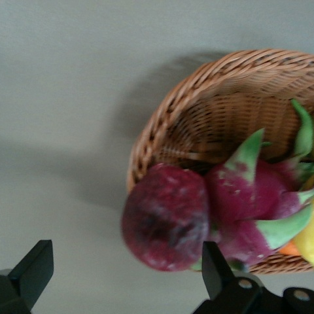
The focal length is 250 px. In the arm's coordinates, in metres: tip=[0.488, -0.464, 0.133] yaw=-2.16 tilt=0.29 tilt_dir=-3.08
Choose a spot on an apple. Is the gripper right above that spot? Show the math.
Apple: at (166, 216)
Where the gripper would land: (122, 227)
Offset right in the picture ≈ 0.030 m
Offset up in the picture ≈ 0.016 m
Picture right, in the arm's axes = (cos(yaw), sin(yaw)) = (cos(-2.16), sin(-2.16)) = (-0.556, -0.831)
Picture up, in the arm's axes = (-sin(yaw), cos(yaw)) = (0.831, -0.556)
Move = offset right × picture right + offset up × picture up = 0.030 × (-0.556, -0.831) + 0.016 × (0.831, -0.556) = (-0.003, -0.034) m
New position = tip + move = (0.488, -0.464) + (-0.003, -0.034) = (0.485, -0.498) m
Length of the move = √((-0.003)² + (-0.034)²) = 0.034 m
Lined up (within 0.02 m)? 0.034 ≥ 0.02, so no
